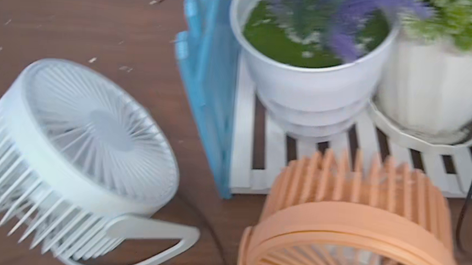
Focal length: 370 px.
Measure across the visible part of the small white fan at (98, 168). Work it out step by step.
Actual span ≈ 13.4 cm
Edges: (35, 247), (146, 111)
Span in the image = √((146 - 35)² + (247 - 111)²) = 176 px
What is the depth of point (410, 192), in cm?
22.5
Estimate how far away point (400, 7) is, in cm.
27.1
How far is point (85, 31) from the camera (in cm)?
46.9
